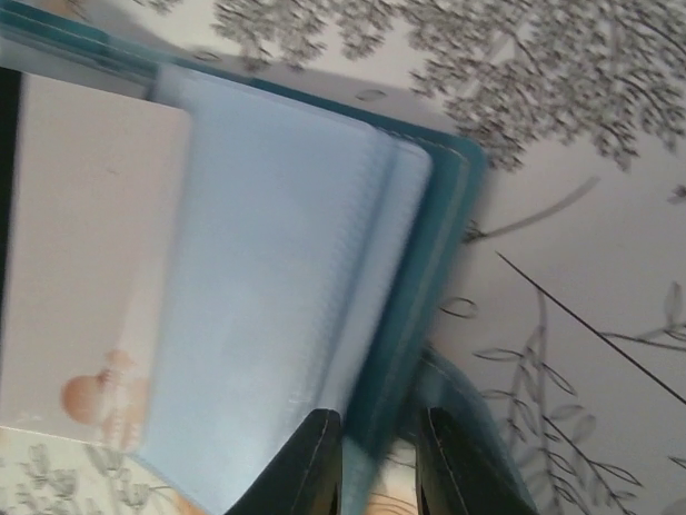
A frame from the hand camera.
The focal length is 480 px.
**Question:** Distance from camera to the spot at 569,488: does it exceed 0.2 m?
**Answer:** Nope

